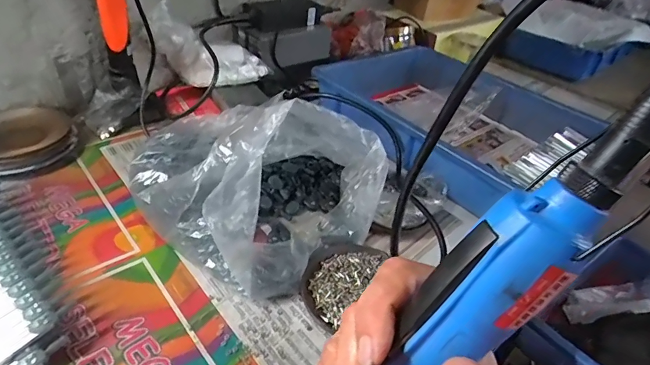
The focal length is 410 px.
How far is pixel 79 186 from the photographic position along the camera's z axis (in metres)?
0.50

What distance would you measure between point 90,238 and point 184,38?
0.34 metres

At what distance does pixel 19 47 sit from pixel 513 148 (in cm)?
73.4

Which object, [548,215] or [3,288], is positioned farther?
[3,288]

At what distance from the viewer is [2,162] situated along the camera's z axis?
19.75 inches

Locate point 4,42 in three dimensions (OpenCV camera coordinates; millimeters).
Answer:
(-413, -181, 533)

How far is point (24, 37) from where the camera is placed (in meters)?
0.55

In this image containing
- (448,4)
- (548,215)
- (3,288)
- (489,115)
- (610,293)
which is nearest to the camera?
(548,215)

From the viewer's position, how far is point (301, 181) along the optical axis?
542 mm

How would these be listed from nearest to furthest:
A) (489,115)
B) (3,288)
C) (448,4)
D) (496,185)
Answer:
(3,288) < (496,185) < (489,115) < (448,4)

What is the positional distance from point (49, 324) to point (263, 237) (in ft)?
0.68

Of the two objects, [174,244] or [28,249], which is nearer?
[28,249]

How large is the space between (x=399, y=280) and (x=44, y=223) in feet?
1.44

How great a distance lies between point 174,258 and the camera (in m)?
0.42

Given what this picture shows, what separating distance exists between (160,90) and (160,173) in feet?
0.97

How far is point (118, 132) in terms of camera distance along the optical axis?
599 mm

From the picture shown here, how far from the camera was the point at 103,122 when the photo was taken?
1.961 feet

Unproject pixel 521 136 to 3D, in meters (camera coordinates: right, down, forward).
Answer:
(0.343, -0.079, 0.720)

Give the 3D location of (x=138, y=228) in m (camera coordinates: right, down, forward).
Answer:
(-0.204, 0.050, 0.453)

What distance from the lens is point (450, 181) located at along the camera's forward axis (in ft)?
1.84

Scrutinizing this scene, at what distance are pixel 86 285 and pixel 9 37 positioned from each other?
36.9 cm

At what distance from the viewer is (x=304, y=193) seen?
53.6cm

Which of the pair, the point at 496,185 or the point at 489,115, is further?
the point at 489,115
